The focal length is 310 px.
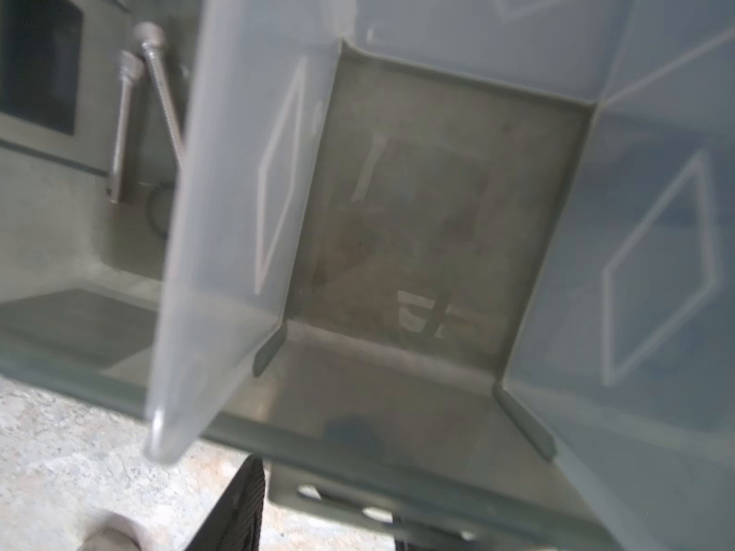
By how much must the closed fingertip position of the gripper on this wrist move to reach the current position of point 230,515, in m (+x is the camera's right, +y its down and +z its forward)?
(-0.016, -0.007, -0.029)

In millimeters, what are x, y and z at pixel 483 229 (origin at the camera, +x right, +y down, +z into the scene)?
(31, -11, 90)

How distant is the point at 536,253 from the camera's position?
91 mm

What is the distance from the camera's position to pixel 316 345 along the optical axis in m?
0.092

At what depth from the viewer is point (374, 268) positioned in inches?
3.59

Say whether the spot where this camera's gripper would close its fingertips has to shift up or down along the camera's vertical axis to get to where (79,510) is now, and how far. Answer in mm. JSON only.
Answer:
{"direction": "down", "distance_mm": 27}

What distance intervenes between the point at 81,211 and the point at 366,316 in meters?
0.095

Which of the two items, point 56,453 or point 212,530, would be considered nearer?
point 212,530

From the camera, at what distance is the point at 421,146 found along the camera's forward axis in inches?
3.45

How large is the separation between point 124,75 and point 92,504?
0.456 ft

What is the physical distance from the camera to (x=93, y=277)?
0.090 meters

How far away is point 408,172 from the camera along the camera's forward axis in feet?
0.289

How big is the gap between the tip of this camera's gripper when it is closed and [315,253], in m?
0.062

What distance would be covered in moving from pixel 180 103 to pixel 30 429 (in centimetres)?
12.1

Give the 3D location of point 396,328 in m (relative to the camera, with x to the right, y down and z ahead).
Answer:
(0.008, 0.015, 0.094)

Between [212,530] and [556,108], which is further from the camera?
[556,108]

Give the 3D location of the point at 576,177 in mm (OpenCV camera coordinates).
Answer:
(53, -23, 90)

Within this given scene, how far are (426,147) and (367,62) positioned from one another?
2.6 centimetres

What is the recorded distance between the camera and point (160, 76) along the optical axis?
8.4cm

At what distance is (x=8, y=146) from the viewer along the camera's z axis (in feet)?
0.277

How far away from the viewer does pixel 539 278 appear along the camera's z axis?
92 millimetres

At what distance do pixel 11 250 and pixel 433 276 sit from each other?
0.447 ft

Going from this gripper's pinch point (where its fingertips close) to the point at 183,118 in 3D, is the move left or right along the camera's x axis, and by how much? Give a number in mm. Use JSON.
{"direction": "left", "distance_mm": 39}

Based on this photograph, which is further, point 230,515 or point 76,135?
point 76,135

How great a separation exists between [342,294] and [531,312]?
0.053m
